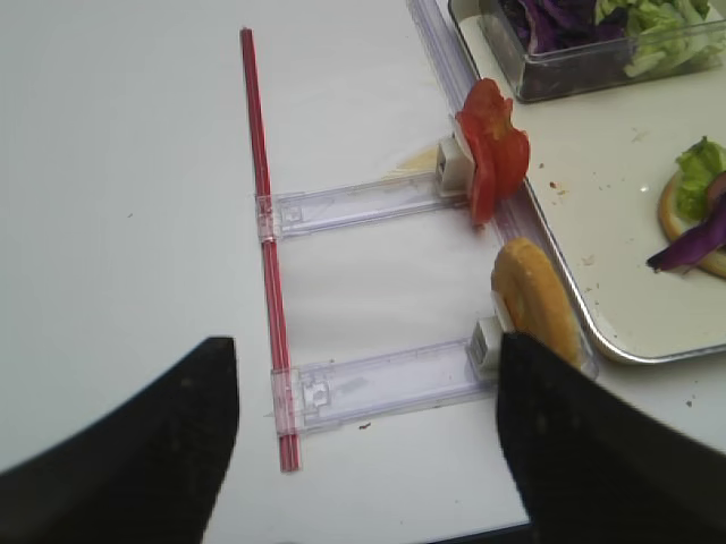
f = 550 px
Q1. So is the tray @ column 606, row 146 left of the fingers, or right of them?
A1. Right.

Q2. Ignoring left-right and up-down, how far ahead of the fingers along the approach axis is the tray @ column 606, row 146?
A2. About 31.7cm.

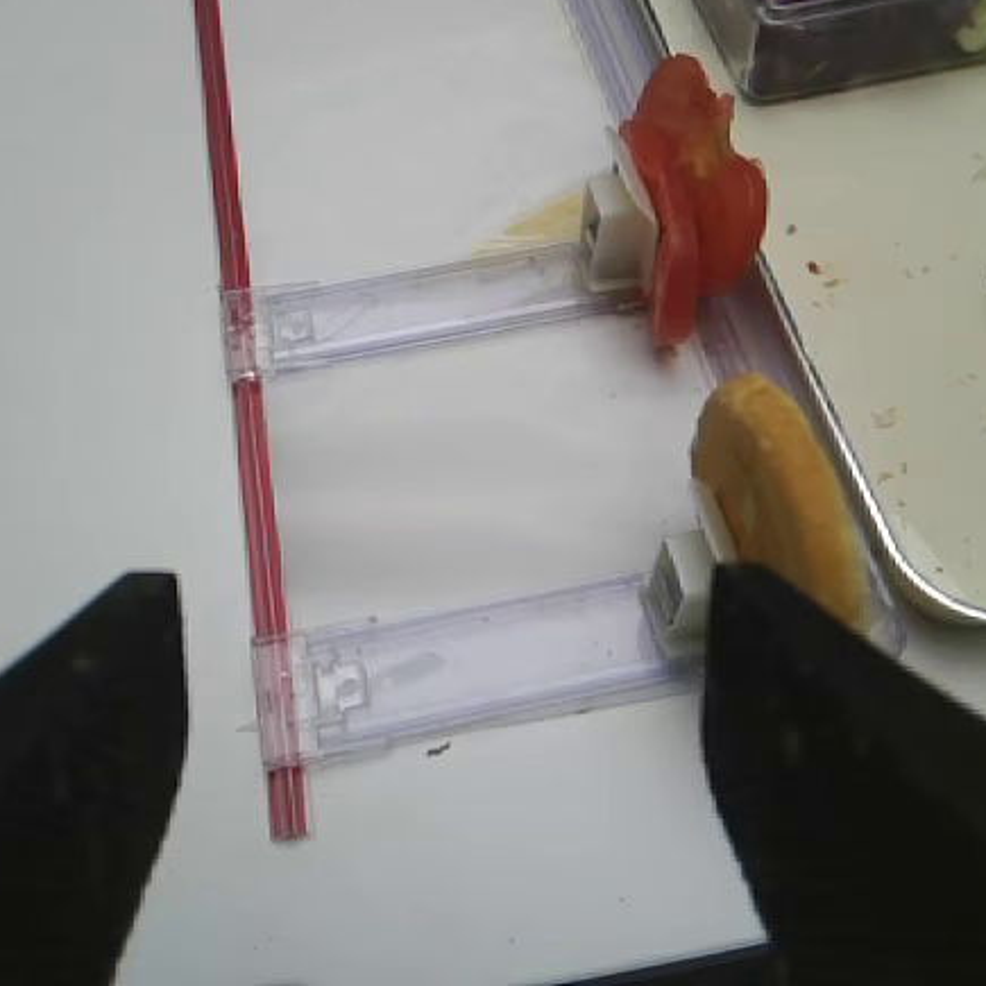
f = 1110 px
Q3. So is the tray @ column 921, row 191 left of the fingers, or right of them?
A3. Right.

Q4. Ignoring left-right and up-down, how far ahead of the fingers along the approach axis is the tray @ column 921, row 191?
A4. About 31.7cm.

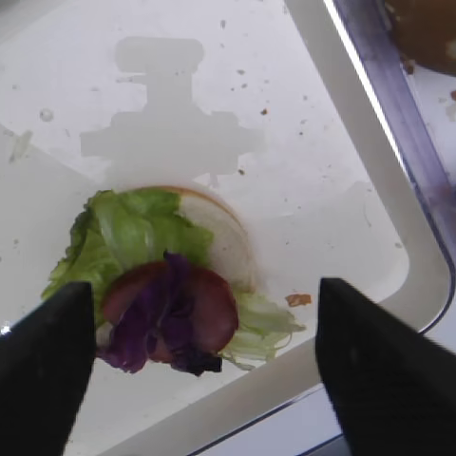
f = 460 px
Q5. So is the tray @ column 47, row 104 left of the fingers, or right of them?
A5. Left.

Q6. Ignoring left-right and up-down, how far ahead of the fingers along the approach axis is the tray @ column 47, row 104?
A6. About 10.9cm.

